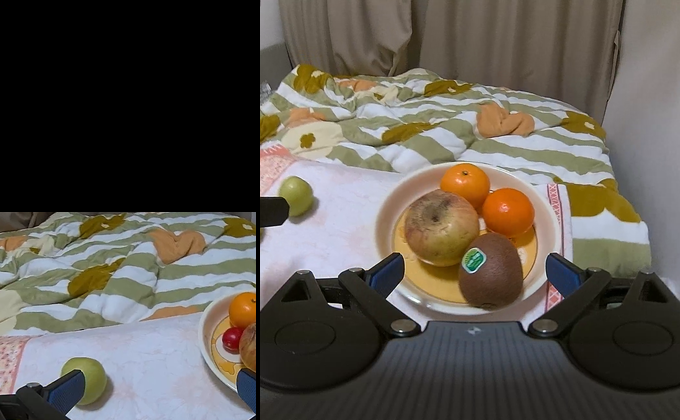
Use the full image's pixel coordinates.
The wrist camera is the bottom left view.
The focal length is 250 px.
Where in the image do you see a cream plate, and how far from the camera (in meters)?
[205,323], 0.314 meters

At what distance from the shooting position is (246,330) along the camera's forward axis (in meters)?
0.261

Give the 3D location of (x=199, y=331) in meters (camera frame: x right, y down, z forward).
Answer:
(0.089, 0.019, 0.298)

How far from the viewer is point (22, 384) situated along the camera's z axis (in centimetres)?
31.2

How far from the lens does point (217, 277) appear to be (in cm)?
73.7

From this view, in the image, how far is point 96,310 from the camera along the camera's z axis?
2.043ft

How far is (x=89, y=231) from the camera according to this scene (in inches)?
42.48

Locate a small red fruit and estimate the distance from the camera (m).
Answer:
[232,338], 0.293 m

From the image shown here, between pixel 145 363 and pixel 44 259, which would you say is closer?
pixel 145 363

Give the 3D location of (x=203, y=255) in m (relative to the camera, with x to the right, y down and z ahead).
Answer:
(0.267, -0.221, 0.847)

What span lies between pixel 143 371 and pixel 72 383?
185 mm

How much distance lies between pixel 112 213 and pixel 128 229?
397 mm

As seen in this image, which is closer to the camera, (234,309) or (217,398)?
(217,398)

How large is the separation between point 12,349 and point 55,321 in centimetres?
31.4

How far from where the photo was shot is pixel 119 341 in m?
0.351

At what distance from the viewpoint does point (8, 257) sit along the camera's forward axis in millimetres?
937

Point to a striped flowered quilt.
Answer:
(107, 270)

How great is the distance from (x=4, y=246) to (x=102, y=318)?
68.5 centimetres

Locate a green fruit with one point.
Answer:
[89, 379]

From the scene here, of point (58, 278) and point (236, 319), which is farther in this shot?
point (58, 278)

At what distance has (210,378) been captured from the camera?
11.26 inches
